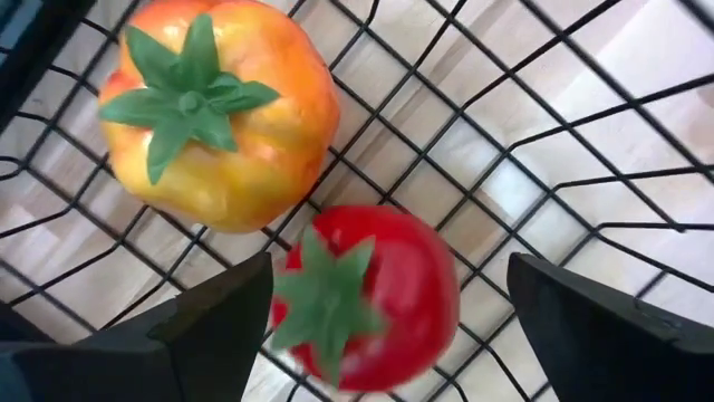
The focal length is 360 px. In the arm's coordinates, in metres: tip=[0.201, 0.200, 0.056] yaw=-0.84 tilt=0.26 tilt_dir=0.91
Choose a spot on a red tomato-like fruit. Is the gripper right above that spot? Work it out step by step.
Red tomato-like fruit: at (374, 295)
Where the gripper would land: (392, 262)
Gap right in the picture: about -0.006 m
Gap up in the picture: about -0.010 m
Picture right, in the arm's axes = (cos(yaw), sin(yaw)) = (cos(-0.84), sin(-0.84)) = (0.667, -0.745)
Picture up, in the arm's axes = (-sin(yaw), cos(yaw)) = (0.745, 0.667)
Move = gap right * picture right + gap up * picture up = -0.006 * (0.667, -0.745) + (-0.010) * (0.745, 0.667) = (-0.011, -0.002) m
Goal = tip + move = (0.201, 0.200) + (-0.011, -0.002) = (0.190, 0.198) m
Distance to move = sqrt((-0.011)^2 + (-0.002)^2) = 0.011 m
Lined up (within 0.02 m)? 0.011 < 0.02, so yes
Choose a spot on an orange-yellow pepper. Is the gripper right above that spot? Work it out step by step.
Orange-yellow pepper: at (213, 112)
Where the gripper would land: (392, 262)
Gap right in the picture: about -0.051 m
Gap up in the picture: about 0.045 m
Picture right, in the arm's axes = (cos(yaw), sin(yaw)) = (cos(-0.84), sin(-0.84)) = (0.667, -0.745)
Picture up, in the arm's axes = (-sin(yaw), cos(yaw)) = (0.745, 0.667)
Move = gap right * picture right + gap up * picture up = -0.051 * (0.667, -0.745) + 0.045 * (0.745, 0.667) = (0.000, 0.068) m
Goal = tip + move = (0.201, 0.200) + (0.000, 0.068) = (0.201, 0.268) m
Distance to move = sqrt(0.000^2 + 0.068^2) = 0.068 m
Lined up (within 0.02 m)? 0.068 >= 0.02, so no
